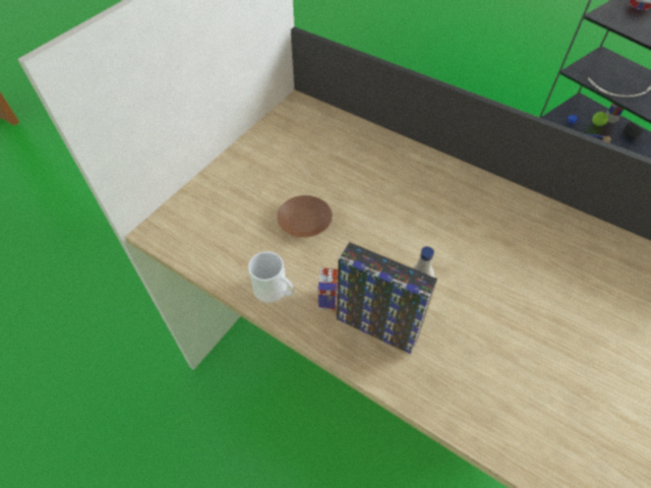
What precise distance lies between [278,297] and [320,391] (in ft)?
3.166

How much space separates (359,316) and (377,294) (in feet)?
0.448

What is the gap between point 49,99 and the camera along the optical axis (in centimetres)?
103.7

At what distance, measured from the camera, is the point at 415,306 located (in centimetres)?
103.0

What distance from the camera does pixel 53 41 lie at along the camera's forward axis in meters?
1.004

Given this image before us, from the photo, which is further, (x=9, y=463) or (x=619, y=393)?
(x=9, y=463)

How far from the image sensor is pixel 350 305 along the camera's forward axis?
3.822 ft

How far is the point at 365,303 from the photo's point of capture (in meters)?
1.123

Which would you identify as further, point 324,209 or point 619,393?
point 324,209

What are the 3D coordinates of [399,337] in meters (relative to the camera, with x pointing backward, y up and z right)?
(-1.162, -0.217, 0.172)

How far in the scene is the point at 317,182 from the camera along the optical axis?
5.057 ft

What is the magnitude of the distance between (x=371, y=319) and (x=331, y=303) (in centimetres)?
12.6

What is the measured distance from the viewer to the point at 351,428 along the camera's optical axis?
201.5 cm

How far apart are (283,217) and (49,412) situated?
1425mm

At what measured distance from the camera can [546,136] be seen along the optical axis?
1364 millimetres

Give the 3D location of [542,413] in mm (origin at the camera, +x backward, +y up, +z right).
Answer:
(-1114, -379, 487)

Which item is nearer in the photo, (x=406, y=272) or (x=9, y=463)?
(x=406, y=272)
